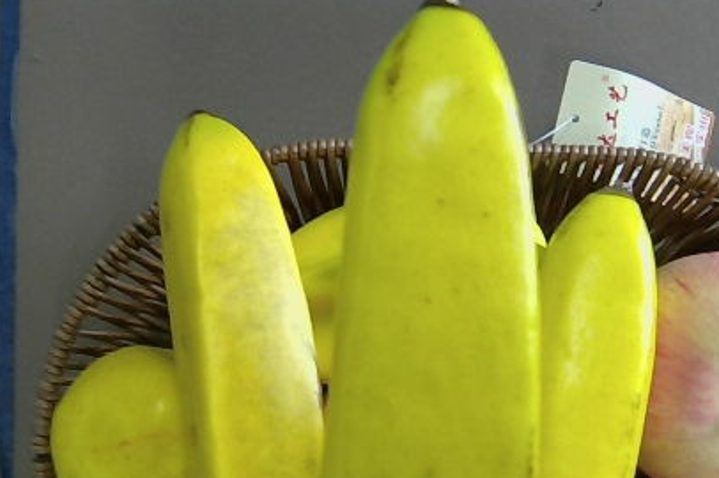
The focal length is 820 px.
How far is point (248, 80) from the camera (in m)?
0.338
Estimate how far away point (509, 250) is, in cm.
12.5
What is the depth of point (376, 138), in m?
0.133
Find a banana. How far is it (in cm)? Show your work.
Pixel: (434, 376)
Endpoints: (335, 331), (537, 340)
Size in pixels = √((537 - 335)² + (340 - 331)²) = 202 px
Actual size ≈ 3.1 cm
Distance from the camera = focal length · actual size / size in pixels = 820 · 3.1 / 202 = 12.6 cm
